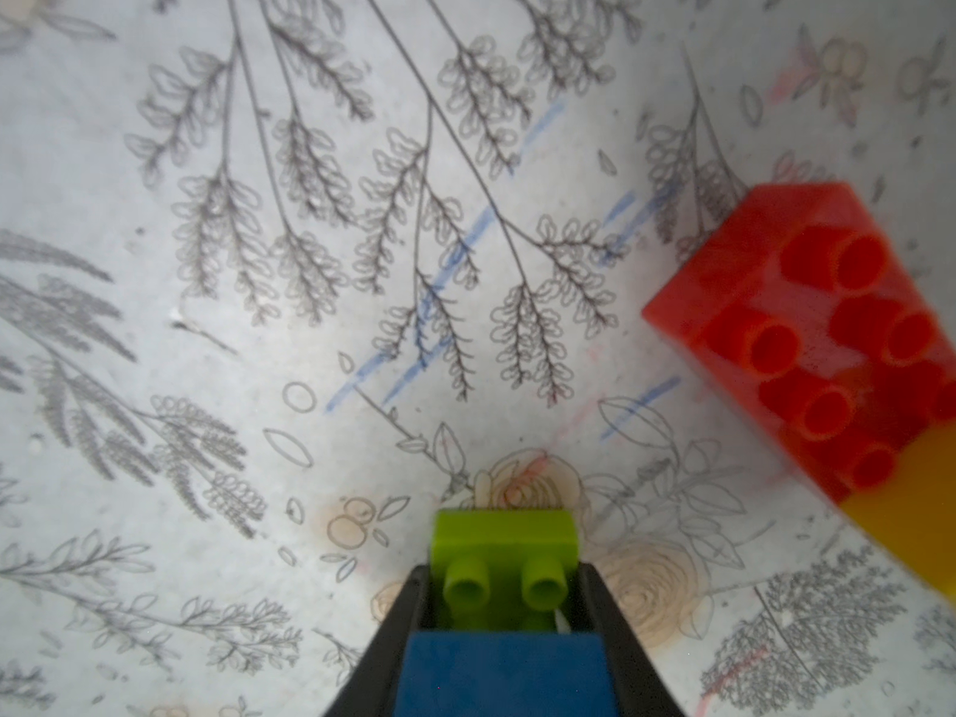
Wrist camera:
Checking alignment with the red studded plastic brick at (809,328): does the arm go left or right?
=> Right.
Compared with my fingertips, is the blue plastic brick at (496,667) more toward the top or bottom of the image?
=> Bottom.
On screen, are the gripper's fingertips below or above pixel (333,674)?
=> Above.
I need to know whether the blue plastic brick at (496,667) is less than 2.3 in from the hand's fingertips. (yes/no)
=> Yes.
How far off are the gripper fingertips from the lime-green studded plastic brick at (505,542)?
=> 1.6 cm.
